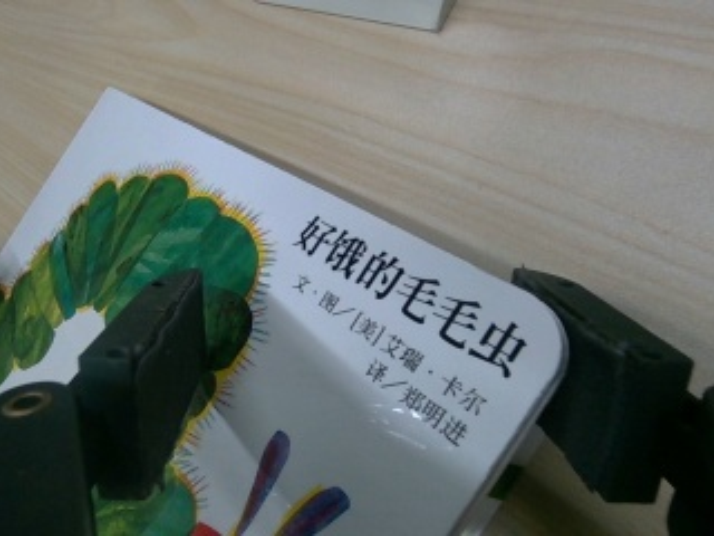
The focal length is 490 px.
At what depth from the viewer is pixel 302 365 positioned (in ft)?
0.37

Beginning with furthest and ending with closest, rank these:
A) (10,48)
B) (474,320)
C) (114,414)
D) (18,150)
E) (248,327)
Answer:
(10,48) → (18,150) → (248,327) → (474,320) → (114,414)

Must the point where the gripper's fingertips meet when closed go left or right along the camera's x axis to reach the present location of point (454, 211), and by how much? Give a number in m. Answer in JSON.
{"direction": "right", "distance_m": 0.028}

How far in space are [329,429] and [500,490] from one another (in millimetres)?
42

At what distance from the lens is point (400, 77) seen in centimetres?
15.0

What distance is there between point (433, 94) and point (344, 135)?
0.03 meters

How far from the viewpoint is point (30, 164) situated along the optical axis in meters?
0.20

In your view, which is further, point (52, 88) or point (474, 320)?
point (52, 88)

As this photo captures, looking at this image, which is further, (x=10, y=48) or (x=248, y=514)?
(x=10, y=48)

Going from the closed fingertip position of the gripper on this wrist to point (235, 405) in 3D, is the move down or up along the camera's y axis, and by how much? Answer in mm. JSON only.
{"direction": "down", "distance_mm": 28}

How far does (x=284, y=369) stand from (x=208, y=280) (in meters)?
0.04

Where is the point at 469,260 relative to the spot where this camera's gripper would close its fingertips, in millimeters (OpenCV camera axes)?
(31, -8, 16)

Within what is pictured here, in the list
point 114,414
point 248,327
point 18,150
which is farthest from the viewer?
point 18,150

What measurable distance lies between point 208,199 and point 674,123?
12.2 cm

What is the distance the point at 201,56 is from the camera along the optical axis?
0.18 m

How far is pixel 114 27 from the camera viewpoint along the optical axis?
206 mm

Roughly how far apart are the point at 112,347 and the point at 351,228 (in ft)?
0.21

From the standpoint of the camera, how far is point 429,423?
0.324 feet

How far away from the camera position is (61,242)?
0.538ft

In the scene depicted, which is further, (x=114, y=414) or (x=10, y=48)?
(x=10, y=48)

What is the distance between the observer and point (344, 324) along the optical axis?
0.11 m

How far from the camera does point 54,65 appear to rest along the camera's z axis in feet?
0.70

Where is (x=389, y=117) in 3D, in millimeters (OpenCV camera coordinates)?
(9, -45, 148)

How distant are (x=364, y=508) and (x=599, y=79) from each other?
0.390 feet

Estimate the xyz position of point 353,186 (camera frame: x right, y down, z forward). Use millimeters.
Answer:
(-1, -24, 145)

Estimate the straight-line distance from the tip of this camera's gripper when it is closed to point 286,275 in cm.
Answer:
2.0

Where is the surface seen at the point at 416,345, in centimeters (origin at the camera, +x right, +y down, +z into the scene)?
(1.2, 1.6, 10.4)
